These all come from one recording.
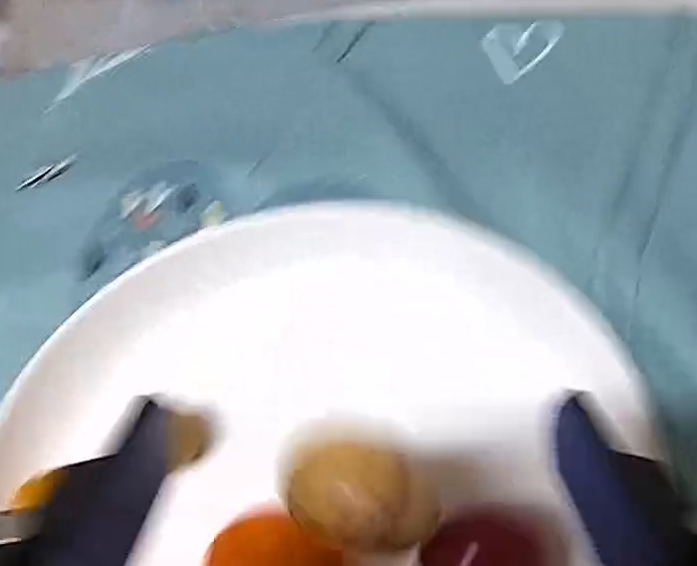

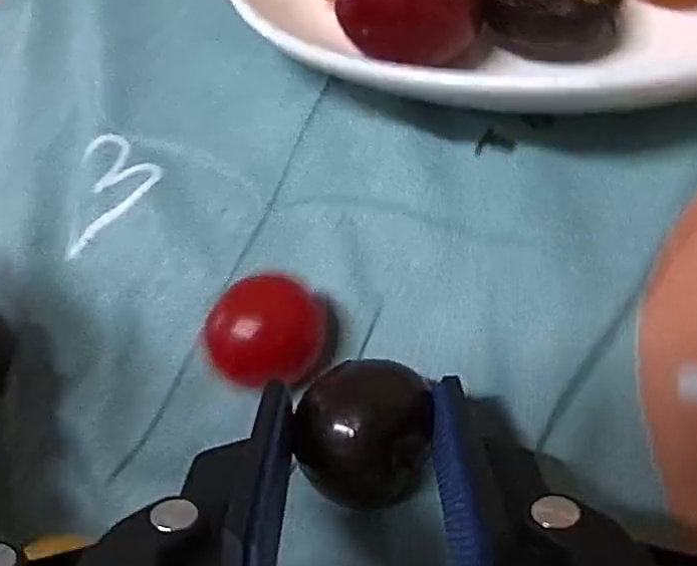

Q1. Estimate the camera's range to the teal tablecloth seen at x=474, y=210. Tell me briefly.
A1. 0.156 meters.

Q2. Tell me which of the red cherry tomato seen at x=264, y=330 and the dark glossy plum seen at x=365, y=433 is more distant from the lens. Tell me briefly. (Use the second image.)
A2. The red cherry tomato is more distant.

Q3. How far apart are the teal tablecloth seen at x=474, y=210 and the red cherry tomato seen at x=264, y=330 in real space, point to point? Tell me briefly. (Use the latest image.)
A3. Straight line: 0.061 meters.

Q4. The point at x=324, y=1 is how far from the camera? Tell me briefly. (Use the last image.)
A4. Roughly 0.206 meters.

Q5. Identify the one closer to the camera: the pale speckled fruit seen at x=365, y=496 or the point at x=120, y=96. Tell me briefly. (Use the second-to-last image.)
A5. The pale speckled fruit seen at x=365, y=496 is the nearer one.

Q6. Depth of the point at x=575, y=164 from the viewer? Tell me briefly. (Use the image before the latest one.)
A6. About 0.258 meters from the camera.

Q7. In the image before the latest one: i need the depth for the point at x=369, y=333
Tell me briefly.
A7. Its depth is about 0.231 meters.

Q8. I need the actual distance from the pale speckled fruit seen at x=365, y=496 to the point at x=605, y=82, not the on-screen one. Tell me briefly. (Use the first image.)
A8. It comes to 0.238 meters.

